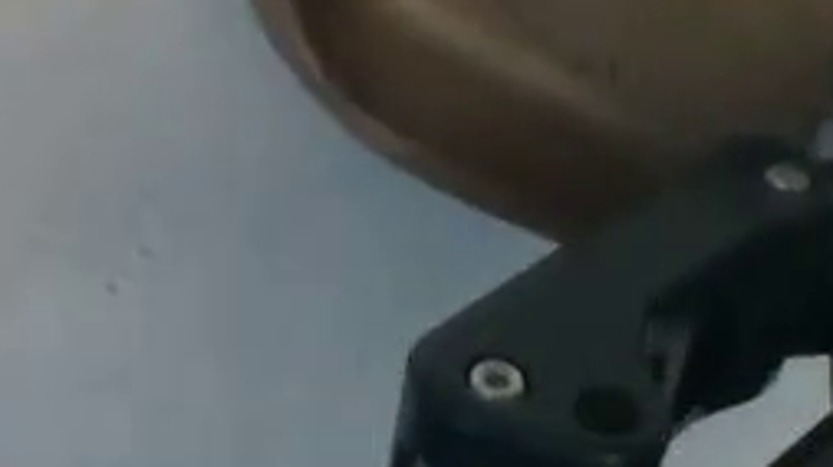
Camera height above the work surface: 0.266 m.
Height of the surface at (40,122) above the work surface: 0.000 m.
